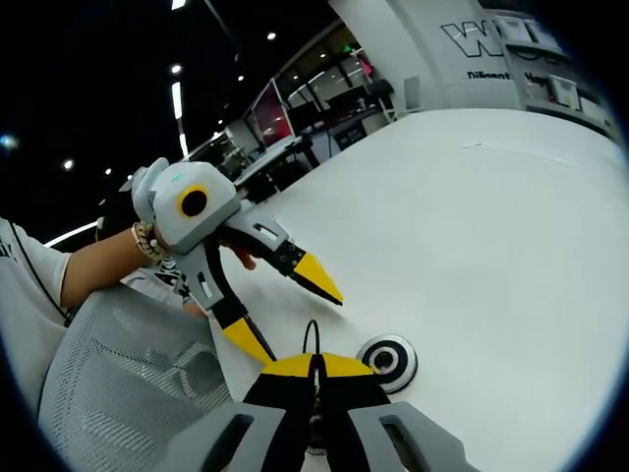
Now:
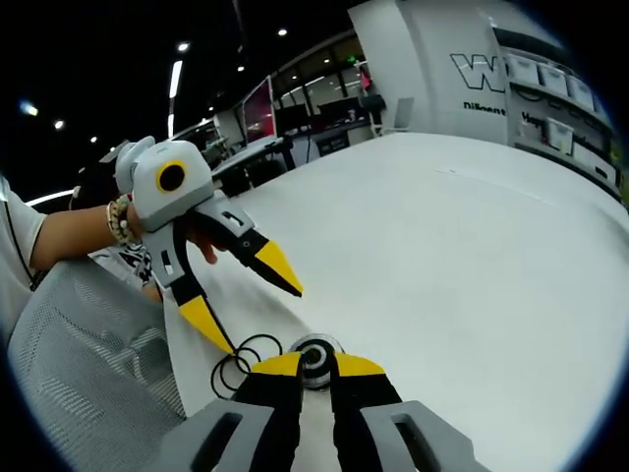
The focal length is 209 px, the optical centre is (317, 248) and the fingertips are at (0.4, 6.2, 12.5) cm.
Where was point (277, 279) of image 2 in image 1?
[319, 291]
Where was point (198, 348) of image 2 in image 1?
[244, 366]
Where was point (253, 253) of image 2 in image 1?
[291, 267]
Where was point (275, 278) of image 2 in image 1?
[317, 290]
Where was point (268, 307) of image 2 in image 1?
[315, 310]
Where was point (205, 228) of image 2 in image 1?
[238, 240]
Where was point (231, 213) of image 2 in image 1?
[262, 225]
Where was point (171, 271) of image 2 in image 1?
[210, 294]
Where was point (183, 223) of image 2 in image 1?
[217, 237]
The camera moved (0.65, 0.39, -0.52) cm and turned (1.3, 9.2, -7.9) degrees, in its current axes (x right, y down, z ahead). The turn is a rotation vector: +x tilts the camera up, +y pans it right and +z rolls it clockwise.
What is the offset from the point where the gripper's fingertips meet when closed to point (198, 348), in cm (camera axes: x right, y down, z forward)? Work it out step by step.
In image 1: (244, 366)
Lens distortion: too large to triangulate
Depth by eye ~ 17.6 cm
Right of the camera ~ -12.7 cm
Down from the camera ~ 10.6 cm
From the fingertips = (right, down, depth) - fingertips = (-12.7, 10.6, 17.6) - (0.4, 6.2, 12.5) = (-13.1, 4.4, 5.1) cm
Would the fingertips close on that exact spot? no
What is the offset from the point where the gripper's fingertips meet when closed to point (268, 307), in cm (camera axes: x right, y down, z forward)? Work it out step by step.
In image 1: (315, 310)
Lens distortion: small
With the camera's turn undone = (315, 310) rotated by (-1.3, -9.2, 7.9) degrees = (272, 313)
Disparity in y = 313 - 307 = 6 px, too small to triangulate
Depth by eye ~ 20.2 cm
Right of the camera ~ -5.0 cm
Down from the camera ~ 5.9 cm
From the fingertips = (right, down, depth) - fingertips = (-5.0, 5.9, 20.2) - (0.4, 6.2, 12.5) = (-5.4, -0.3, 7.7) cm
Would the fingertips close on that exact spot? no
